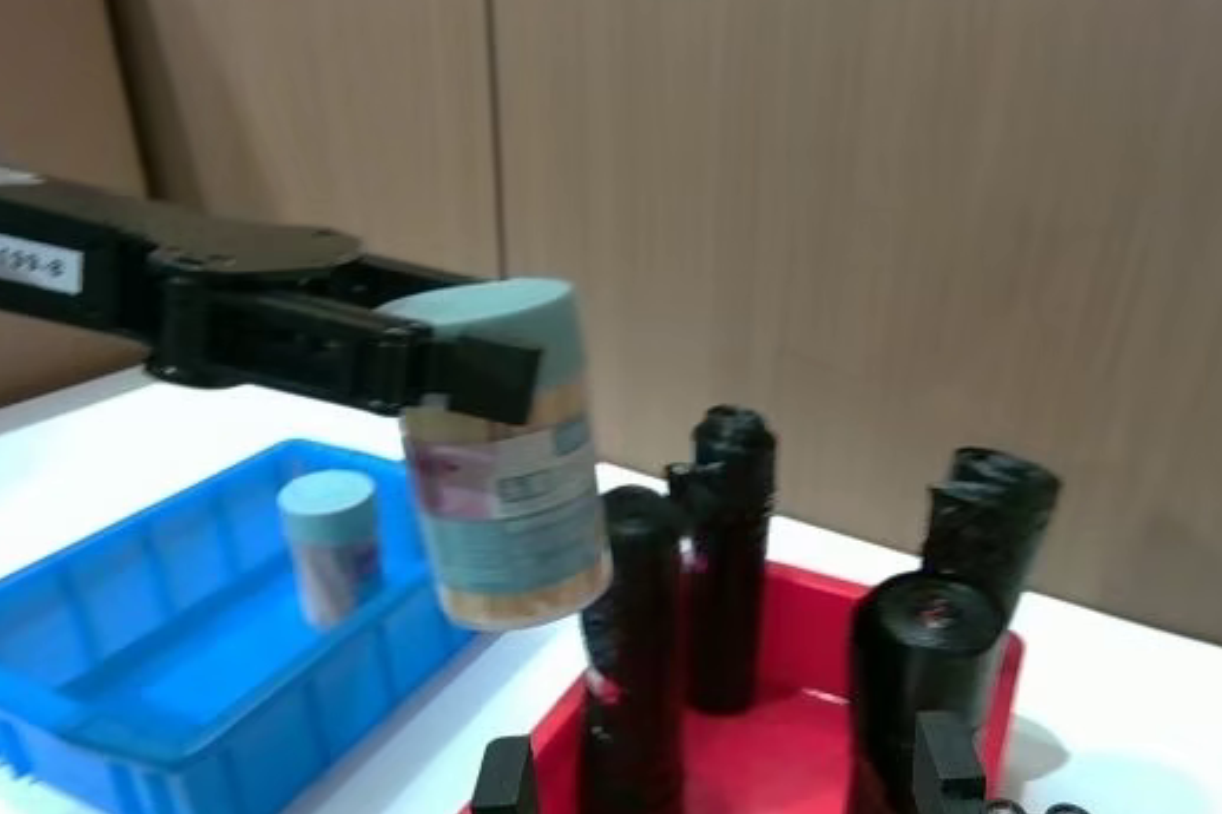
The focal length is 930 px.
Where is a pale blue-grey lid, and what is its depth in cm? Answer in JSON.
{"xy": [326, 506], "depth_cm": 48.8}
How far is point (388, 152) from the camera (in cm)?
71.7
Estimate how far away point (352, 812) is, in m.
0.41
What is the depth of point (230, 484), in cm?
54.0
